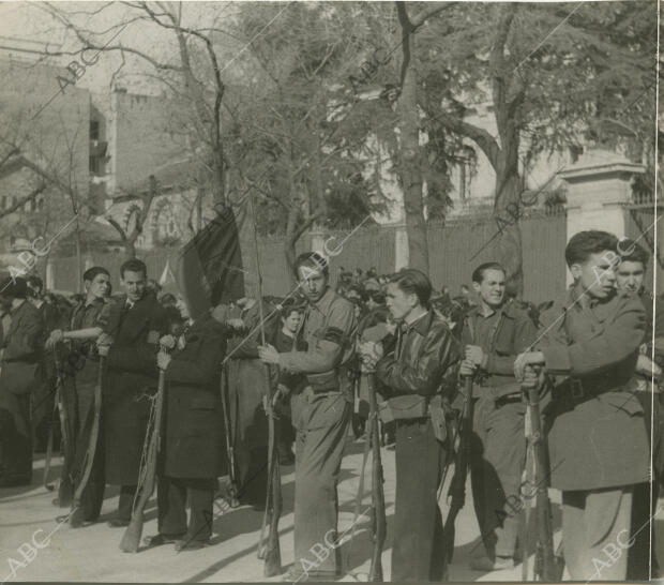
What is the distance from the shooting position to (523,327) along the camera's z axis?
6.29 meters

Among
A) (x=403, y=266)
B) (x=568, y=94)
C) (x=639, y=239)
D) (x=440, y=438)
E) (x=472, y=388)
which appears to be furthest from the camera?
(x=568, y=94)

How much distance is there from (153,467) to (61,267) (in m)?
8.29

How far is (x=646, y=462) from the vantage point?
16.2 feet

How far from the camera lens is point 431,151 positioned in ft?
31.7

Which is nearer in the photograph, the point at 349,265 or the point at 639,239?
the point at 639,239

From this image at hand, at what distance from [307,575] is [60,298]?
802 cm

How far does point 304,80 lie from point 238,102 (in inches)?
31.4

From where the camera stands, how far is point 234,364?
8820 mm

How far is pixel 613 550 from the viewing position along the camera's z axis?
4988 mm

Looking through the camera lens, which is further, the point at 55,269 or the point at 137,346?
the point at 55,269

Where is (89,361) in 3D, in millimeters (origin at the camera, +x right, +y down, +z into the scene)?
(-2013, 573, 8688)

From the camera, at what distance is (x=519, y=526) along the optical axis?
247 inches

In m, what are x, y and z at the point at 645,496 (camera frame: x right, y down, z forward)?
(1.69, 1.10, 5.65)

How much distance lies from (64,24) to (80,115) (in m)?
3.90

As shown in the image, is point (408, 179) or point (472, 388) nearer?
point (472, 388)

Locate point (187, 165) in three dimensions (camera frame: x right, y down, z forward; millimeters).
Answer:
(-1967, -1733, 14289)

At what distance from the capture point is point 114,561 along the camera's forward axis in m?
6.32

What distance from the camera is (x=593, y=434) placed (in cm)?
486

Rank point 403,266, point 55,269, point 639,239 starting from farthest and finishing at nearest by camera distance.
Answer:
point 55,269 > point 403,266 > point 639,239

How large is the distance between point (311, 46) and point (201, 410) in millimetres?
5619

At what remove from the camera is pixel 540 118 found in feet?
35.6

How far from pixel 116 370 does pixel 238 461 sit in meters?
1.52
